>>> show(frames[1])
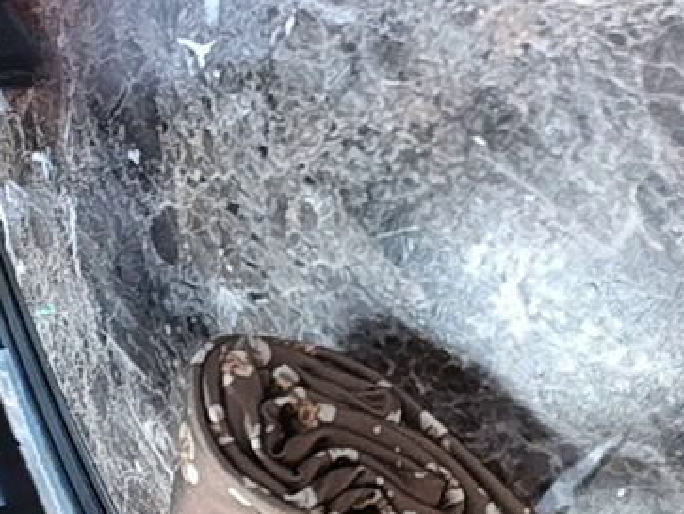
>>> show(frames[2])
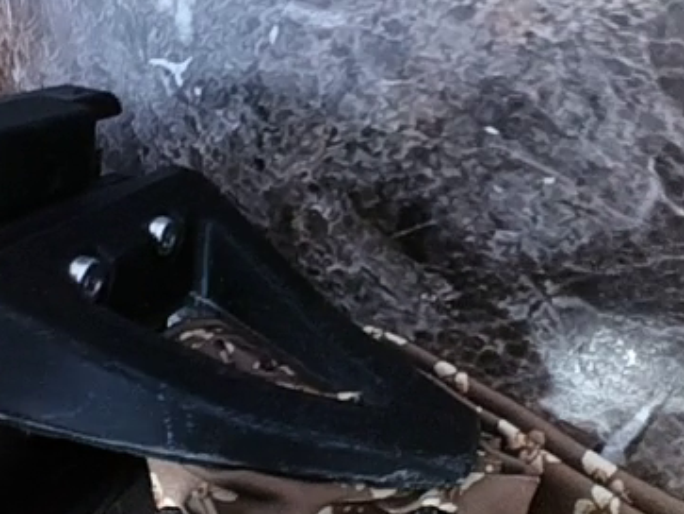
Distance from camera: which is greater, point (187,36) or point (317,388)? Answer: point (187,36)
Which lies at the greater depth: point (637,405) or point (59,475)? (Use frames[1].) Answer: point (59,475)
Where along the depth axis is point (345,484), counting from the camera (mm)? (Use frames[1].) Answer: 89
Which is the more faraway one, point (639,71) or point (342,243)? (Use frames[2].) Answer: point (342,243)
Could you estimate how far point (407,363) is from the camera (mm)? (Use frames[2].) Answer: 105
